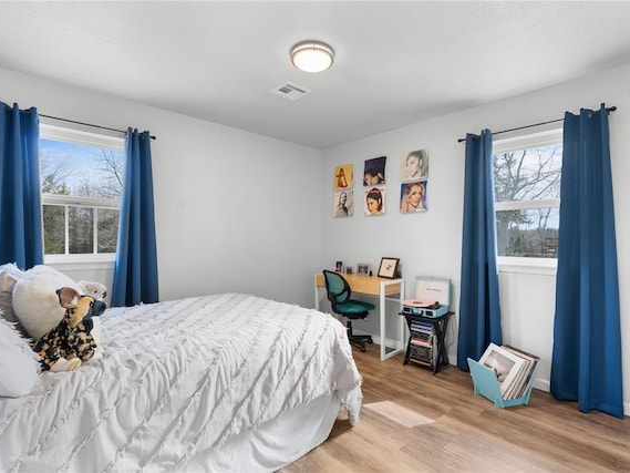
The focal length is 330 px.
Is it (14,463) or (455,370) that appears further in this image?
(455,370)

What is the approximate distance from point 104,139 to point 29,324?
2.16 meters

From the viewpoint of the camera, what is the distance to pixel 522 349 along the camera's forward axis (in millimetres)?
2813

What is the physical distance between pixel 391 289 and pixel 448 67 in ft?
7.07

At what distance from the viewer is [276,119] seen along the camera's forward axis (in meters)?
3.49

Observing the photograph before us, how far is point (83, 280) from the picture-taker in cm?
291

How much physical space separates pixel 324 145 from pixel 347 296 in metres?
2.06

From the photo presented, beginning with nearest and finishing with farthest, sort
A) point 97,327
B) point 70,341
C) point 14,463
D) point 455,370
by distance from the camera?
point 14,463 → point 70,341 → point 97,327 → point 455,370

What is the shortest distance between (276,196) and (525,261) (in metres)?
2.79

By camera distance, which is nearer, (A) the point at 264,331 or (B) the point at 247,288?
(A) the point at 264,331

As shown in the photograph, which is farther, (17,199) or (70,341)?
(17,199)

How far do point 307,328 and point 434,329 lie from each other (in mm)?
1574

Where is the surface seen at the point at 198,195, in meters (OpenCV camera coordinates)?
(-1.21, -0.43, 3.57)

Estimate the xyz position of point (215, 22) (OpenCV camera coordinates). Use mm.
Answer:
(-570, -1232, 1951)

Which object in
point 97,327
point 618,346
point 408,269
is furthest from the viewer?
point 408,269

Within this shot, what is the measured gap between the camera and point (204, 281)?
360cm

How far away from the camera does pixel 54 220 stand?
291 centimetres

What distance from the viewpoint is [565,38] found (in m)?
1.99

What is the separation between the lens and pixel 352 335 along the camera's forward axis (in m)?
4.07

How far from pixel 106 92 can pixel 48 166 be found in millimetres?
790

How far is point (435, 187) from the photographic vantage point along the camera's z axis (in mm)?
3425

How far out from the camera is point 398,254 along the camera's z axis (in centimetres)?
376

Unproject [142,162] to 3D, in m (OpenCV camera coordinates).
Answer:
(-1.55, -0.67, 3.09)
